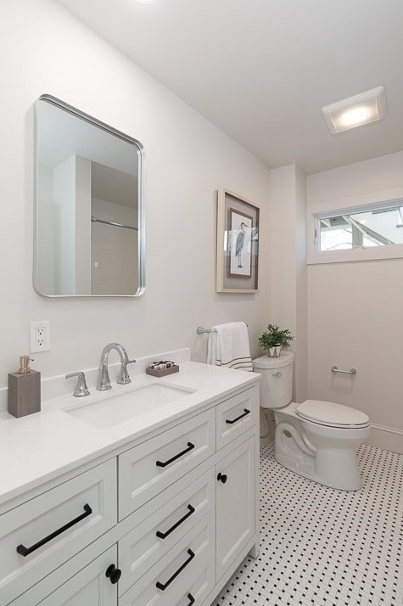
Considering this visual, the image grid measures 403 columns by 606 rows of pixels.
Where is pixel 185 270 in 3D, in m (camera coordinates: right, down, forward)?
(-0.09, -0.19, 1.80)

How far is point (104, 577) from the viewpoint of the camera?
82 cm

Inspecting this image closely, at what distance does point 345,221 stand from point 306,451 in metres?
1.94

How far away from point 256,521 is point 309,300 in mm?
1894

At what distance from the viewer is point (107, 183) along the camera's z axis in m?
1.40

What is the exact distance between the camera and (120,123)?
143cm

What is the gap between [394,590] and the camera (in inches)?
53.9

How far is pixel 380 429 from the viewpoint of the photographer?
2584 mm

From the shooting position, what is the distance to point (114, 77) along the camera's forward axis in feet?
4.57

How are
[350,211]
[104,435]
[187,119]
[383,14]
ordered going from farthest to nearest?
1. [350,211]
2. [187,119]
3. [383,14]
4. [104,435]

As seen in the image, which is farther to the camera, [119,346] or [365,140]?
[365,140]

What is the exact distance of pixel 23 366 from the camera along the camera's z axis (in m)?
1.05

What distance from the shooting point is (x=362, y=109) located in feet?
6.11

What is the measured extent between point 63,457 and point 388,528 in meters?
1.87

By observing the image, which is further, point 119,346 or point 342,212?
point 342,212

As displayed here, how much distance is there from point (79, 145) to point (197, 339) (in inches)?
46.8

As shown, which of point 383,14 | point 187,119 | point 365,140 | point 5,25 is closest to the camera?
point 5,25

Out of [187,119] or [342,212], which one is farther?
[342,212]

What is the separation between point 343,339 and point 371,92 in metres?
1.84

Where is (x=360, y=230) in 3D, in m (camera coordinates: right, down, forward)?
(1.38, -0.63, 2.69)

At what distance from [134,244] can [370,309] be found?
209cm

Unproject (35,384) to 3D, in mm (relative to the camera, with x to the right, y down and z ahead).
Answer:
(-557, 273, 1038)

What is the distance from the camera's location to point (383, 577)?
1430 mm
